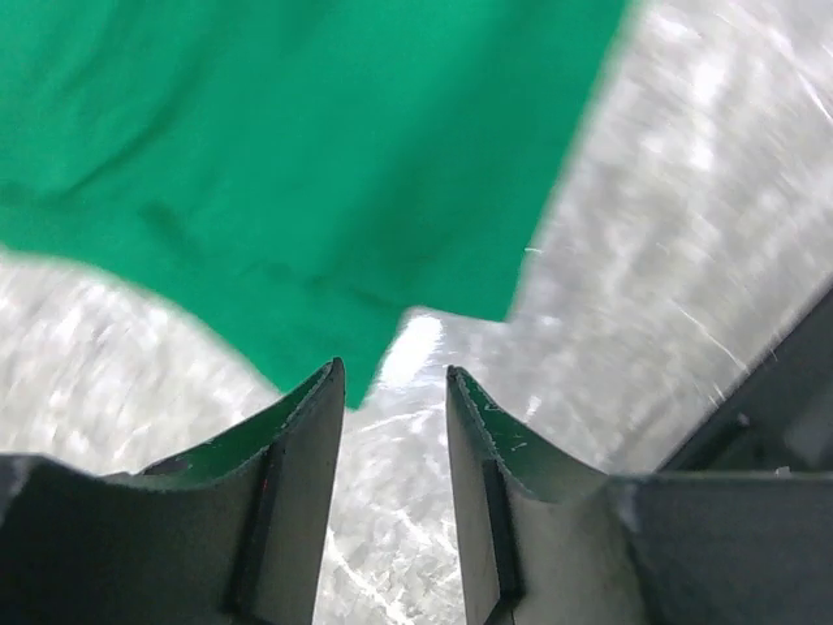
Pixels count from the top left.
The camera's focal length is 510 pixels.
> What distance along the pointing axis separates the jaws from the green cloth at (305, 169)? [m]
Still 0.101 m.
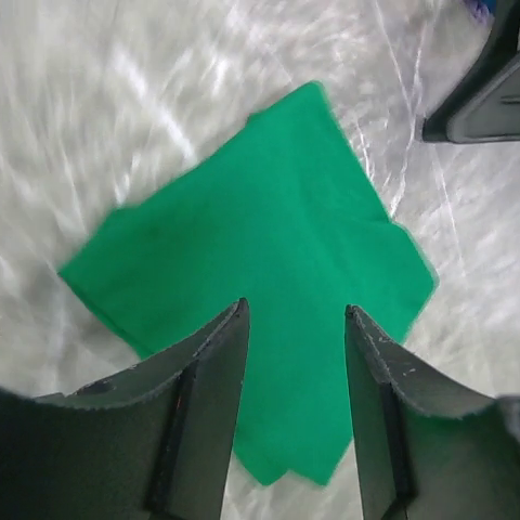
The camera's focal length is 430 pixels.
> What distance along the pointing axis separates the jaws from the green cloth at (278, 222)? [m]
Still 0.124 m.
